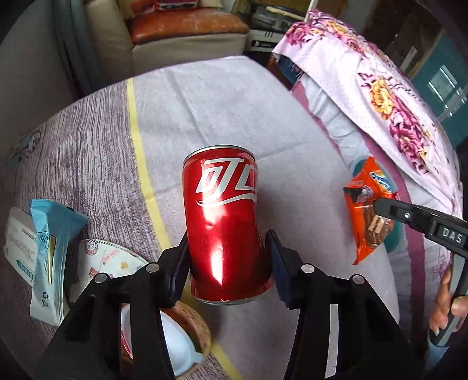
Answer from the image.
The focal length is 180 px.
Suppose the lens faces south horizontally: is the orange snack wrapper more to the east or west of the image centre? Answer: west
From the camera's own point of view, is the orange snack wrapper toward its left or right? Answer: right
